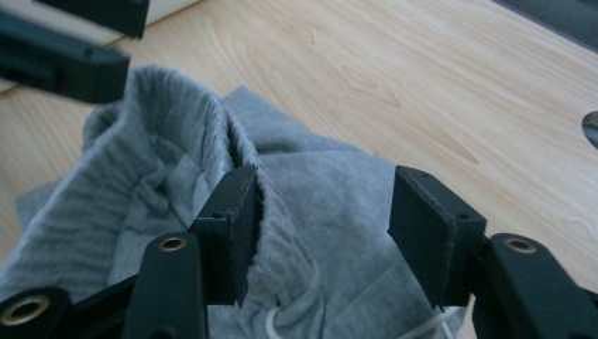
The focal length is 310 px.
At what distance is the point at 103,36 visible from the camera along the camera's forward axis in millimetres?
263

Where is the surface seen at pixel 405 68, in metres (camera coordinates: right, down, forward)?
(0.094, -0.088, 0.269)

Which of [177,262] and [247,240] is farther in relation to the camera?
[247,240]

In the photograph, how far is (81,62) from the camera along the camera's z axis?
9.5 cm

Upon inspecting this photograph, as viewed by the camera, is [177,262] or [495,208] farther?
[495,208]

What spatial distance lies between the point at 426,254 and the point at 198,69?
242 mm

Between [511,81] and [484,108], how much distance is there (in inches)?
1.77

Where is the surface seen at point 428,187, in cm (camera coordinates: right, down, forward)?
(3.7, 0.5, 8.6)

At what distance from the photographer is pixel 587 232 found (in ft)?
0.655

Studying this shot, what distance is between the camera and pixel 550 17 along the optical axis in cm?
125.8

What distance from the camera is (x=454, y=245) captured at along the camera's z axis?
0.070 meters

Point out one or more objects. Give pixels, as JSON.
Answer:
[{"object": "white drawstring", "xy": [423, 329]}]

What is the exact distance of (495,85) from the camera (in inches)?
10.29

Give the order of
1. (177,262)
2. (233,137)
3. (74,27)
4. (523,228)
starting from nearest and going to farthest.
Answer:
(177,262)
(233,137)
(523,228)
(74,27)

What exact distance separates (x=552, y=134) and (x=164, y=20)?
0.351 meters

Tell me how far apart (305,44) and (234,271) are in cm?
25.0

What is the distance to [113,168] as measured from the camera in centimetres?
16.7

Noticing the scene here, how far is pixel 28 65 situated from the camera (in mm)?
93
